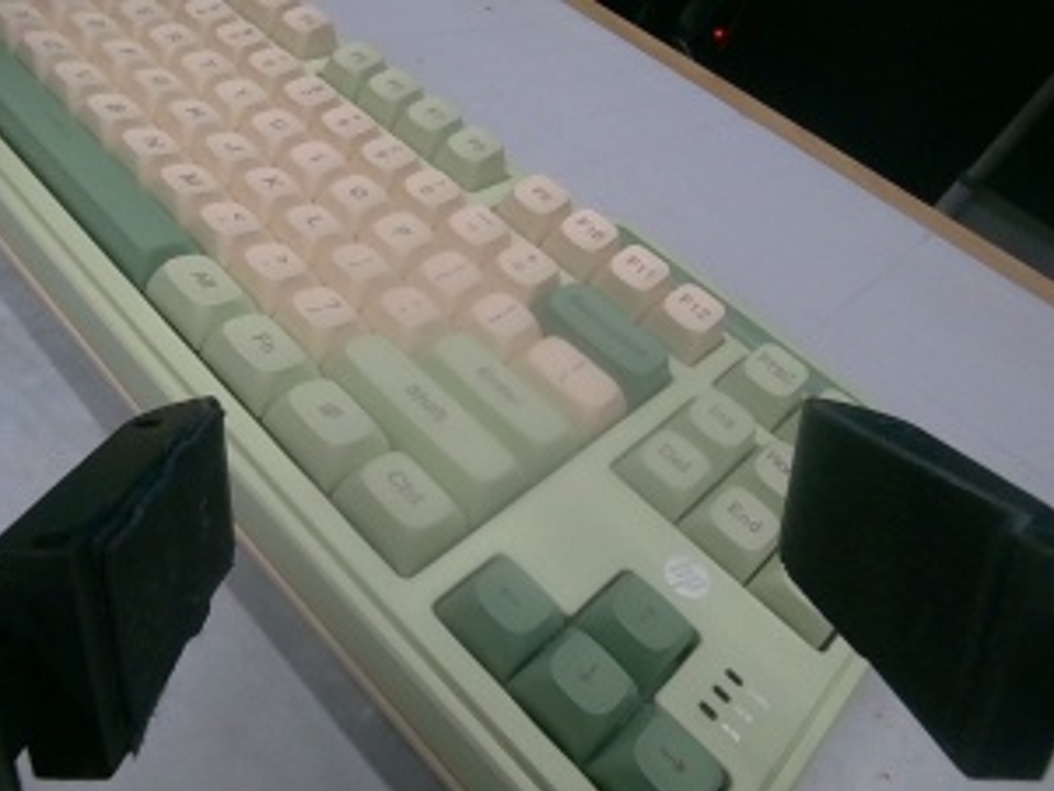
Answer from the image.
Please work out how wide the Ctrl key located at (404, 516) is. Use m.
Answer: 0.022
